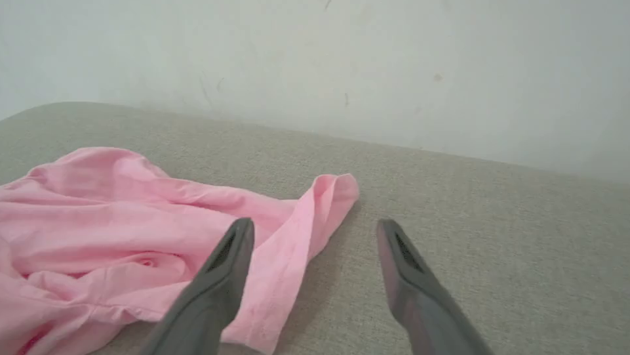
[request] which is deeper the point at 318,160 or the point at 229,251
[reply] point at 318,160
[request] what depth is the point at 105,311 at
Use cm.
[reply] 17.4
[request] Where along the depth axis is the point at 86,170, counting from the camera (cm)?
[reply] 26.4
[request] The point at 401,154 or the point at 356,208: which one is nearer the camera?
[reply] point at 356,208
[request] Tell me how far into the scene the point at 225,27 sits, measured from the camera. Use cm.
[reply] 50.4
[request] need distance the point at 225,27 to the point at 229,251
Use cm.
[reply] 49.5
